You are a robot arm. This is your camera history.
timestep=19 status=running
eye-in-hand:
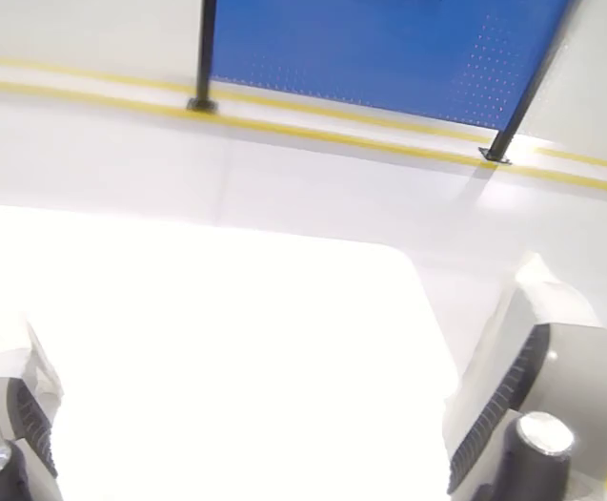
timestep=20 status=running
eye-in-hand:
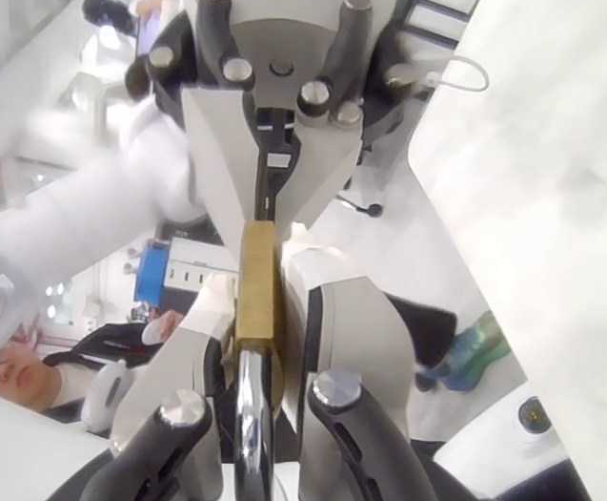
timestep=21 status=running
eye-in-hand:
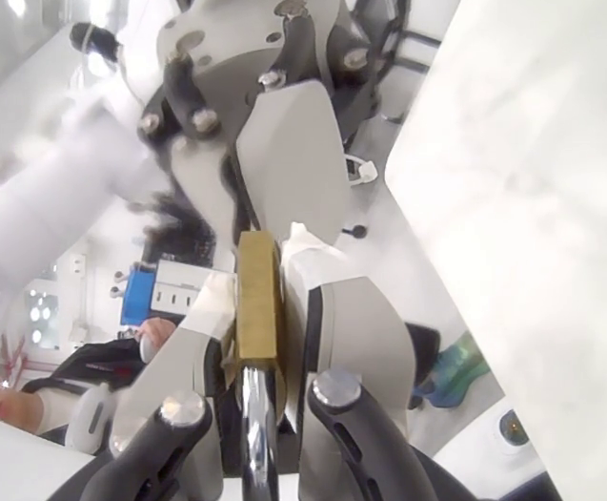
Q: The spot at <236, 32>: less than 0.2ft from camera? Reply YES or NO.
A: NO
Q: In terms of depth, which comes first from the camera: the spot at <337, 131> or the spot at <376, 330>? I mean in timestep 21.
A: the spot at <376, 330>
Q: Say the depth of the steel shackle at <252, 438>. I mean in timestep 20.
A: 0.3ft
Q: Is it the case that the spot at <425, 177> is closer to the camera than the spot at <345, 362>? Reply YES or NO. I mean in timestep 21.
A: NO
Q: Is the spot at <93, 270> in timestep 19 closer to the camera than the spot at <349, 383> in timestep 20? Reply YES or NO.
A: NO
